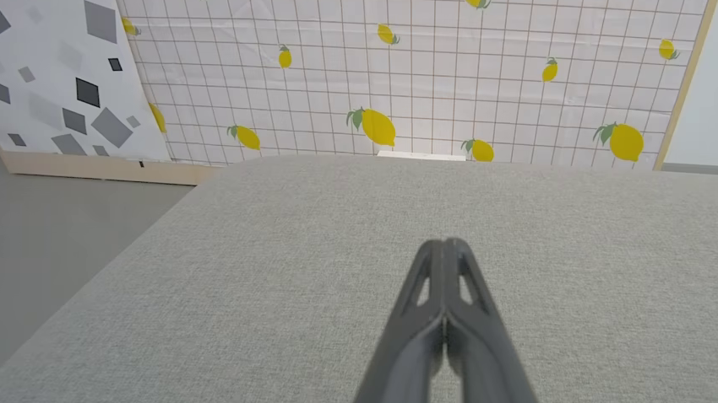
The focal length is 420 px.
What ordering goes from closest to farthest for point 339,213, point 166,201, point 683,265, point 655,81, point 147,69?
point 683,265
point 339,213
point 655,81
point 147,69
point 166,201

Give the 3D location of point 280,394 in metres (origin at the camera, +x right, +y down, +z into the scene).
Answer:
(-0.045, 0.110, 0.238)

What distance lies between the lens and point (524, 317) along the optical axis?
0.839 feet

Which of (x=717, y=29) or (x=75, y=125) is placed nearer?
(x=717, y=29)

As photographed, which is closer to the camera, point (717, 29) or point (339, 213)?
point (339, 213)

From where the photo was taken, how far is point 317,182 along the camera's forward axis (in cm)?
45.5

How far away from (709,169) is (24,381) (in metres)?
1.424

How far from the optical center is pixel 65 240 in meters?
1.100

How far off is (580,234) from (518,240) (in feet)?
0.183

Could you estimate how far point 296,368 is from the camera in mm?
251

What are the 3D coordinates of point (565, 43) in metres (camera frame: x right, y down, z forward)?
(0.431, -0.336, 0.819)

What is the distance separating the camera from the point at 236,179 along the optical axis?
49.4 cm

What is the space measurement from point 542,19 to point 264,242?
75.5 cm

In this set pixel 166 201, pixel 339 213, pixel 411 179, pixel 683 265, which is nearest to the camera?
pixel 683 265

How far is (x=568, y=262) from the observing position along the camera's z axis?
0.964 feet

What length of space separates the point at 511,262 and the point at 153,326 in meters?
0.259

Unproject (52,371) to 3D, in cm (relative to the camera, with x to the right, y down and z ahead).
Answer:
(-19.5, 10.9, 28.4)

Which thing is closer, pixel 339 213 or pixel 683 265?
pixel 683 265

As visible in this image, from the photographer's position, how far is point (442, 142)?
996mm

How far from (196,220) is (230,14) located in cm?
69.6

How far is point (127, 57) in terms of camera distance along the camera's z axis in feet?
3.522

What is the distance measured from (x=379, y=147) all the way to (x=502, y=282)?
0.775 meters

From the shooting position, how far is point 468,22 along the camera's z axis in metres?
0.849
